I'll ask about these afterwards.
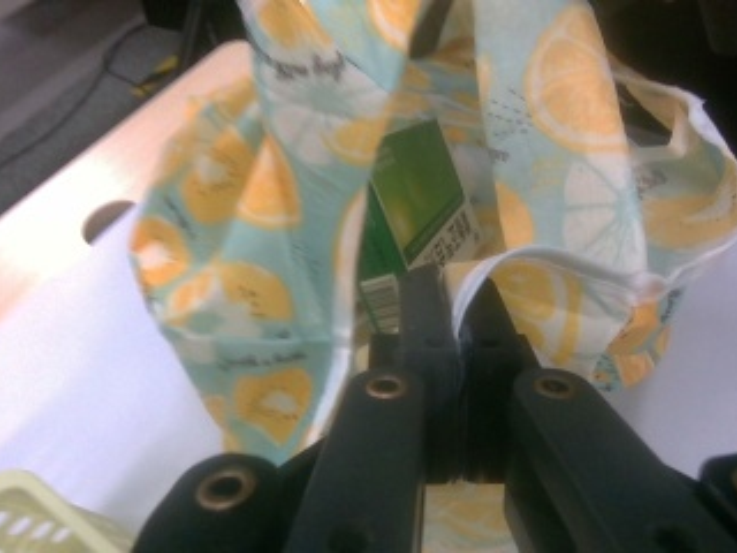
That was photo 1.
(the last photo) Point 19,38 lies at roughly 1.6 meters from the camera.
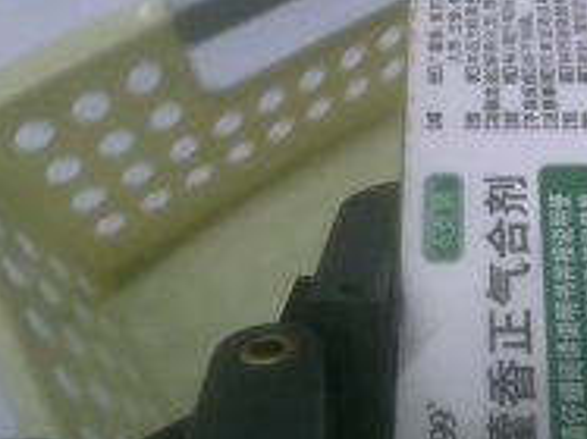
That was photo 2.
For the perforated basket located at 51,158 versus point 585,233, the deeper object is the perforated basket located at 51,158.
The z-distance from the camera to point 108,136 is 0.2 meters.
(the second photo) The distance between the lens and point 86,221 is 0.2 meters.
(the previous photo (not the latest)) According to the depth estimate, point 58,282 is 0.4 meters from the camera.
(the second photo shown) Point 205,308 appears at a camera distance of 0.2 meters.
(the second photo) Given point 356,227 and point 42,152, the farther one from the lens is point 42,152.
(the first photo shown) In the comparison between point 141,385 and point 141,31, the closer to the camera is point 141,385.
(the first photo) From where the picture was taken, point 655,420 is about 0.3 meters away.
